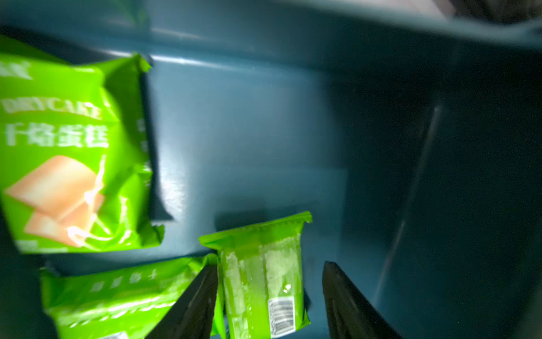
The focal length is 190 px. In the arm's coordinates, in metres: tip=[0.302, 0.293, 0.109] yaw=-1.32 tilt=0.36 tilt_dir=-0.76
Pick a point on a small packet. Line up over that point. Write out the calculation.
Small packet: at (264, 279)
Spot straight below the gripper: (267, 269)
Gap right in the image ~ -0.002 m
Gap up in the image ~ -0.005 m
Image right, in the arm's axes = (cos(yaw), sin(yaw)) = (cos(-1.32), sin(-1.32)) = (0.248, -0.969)
Image up, in the arm's axes = (-sin(yaw), cos(yaw)) = (0.969, 0.248)
Move = gap right * image right + gap up * image up = -0.002 * (0.248, -0.969) + (-0.005) * (0.969, 0.248) = (-0.005, 0.001) m
Target = tip + move = (0.302, 0.293) + (-0.005, 0.001) = (0.297, 0.294) m
Length of the move = sqrt((-0.005)**2 + 0.001**2) = 0.005 m
Lined up before moving (within 0.02 m)? 0.005 < 0.02, so yes
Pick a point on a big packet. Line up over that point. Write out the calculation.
Big packet: at (68, 161)
Spot straight below the gripper: (267, 269)
Gap right in the image ~ -0.073 m
Gap up in the image ~ 0.058 m
Image right, in the arm's axes = (cos(yaw), sin(yaw)) = (cos(-1.32), sin(-1.32)) = (0.248, -0.969)
Image up, in the arm's axes = (-sin(yaw), cos(yaw)) = (0.969, 0.248)
Move = gap right * image right + gap up * image up = -0.073 * (0.248, -0.969) + 0.058 * (0.969, 0.248) = (0.038, 0.085) m
Target = tip + move = (0.302, 0.293) + (0.038, 0.085) = (0.340, 0.378) m
Length of the move = sqrt(0.038**2 + 0.085**2) = 0.093 m
Lined up before moving (within 0.02 m)? 0.093 >= 0.02, so no
